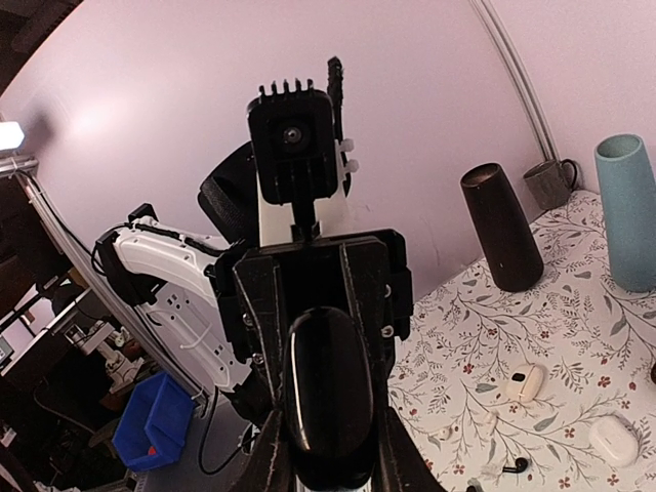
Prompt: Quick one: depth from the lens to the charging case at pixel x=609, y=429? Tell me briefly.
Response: Roughly 9.7 inches from the viewpoint.

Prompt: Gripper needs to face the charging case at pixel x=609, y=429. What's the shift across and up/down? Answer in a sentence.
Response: Go 11.5 inches right and 7.7 inches down.

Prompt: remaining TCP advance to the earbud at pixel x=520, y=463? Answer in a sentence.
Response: The earbud at pixel x=520, y=463 is 4.0 inches ahead.

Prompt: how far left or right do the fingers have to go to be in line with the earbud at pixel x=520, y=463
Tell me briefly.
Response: Best guess: 8.4 inches right.

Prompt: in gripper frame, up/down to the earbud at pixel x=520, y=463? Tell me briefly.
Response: Just 10.4 inches down.

